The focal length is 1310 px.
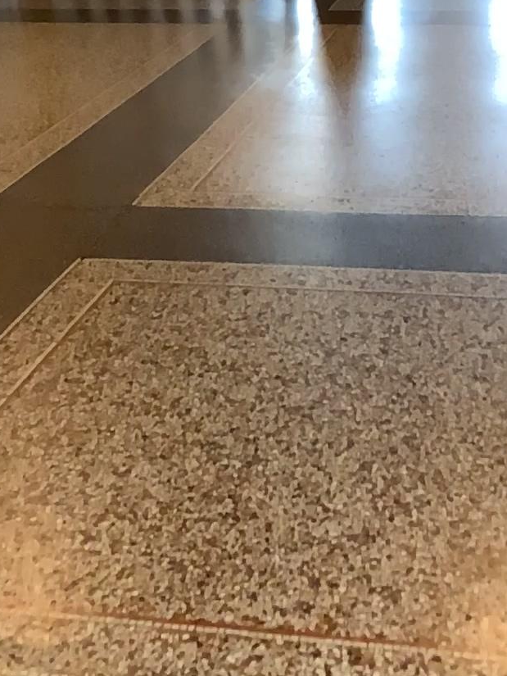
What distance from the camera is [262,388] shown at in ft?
11.1

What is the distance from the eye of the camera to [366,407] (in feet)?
10.7

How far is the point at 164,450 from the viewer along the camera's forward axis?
3099 mm

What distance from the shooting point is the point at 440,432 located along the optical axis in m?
3.13

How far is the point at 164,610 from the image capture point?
8.32ft

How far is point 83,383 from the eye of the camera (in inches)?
136

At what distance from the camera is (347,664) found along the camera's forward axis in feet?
7.77
